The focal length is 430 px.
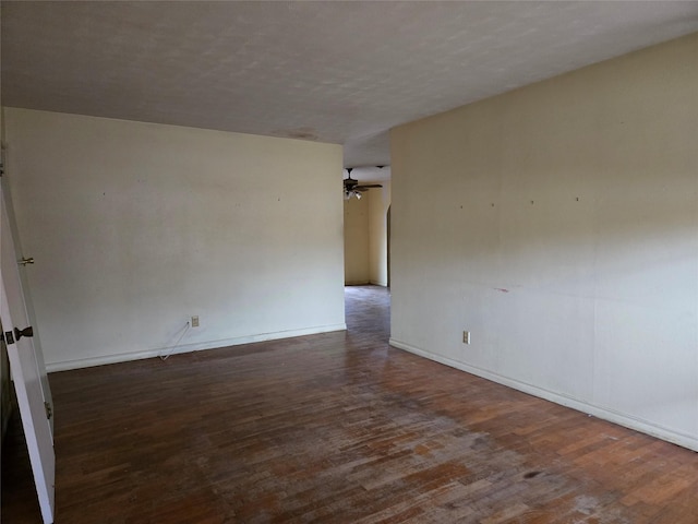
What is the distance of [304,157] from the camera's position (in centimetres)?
529

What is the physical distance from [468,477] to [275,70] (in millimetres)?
2769

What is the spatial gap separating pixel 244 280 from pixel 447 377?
2508mm

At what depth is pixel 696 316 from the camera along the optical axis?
2.51 meters

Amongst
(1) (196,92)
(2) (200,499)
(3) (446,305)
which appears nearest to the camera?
(2) (200,499)

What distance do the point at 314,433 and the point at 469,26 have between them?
2.58 meters

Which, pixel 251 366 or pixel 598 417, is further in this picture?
pixel 251 366

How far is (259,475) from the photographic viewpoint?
2334 mm

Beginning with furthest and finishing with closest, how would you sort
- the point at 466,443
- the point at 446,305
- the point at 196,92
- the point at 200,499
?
the point at 446,305 > the point at 196,92 > the point at 466,443 > the point at 200,499

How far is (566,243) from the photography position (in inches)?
124

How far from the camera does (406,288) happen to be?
470 cm

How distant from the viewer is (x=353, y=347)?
4.84 meters

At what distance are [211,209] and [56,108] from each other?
1.61m

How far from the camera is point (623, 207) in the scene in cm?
281

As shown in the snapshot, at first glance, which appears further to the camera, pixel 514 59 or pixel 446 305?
pixel 446 305

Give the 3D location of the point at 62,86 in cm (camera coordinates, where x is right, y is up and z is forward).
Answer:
(-214, 131, 322)

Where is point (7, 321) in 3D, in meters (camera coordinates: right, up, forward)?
(-1.43, -0.25, 1.80)

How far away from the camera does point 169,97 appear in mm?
3518

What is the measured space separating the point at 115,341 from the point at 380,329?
309cm

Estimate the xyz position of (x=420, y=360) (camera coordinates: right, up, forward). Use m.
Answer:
(0.72, -1.00, 4.36)

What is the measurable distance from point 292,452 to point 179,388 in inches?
60.8

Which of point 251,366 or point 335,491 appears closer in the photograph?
point 335,491

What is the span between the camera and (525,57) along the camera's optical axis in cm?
274
